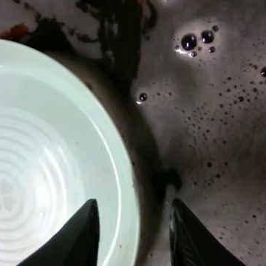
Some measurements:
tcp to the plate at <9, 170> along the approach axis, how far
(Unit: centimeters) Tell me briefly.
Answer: 5.1 centimetres.
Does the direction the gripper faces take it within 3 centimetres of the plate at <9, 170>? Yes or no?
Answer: no
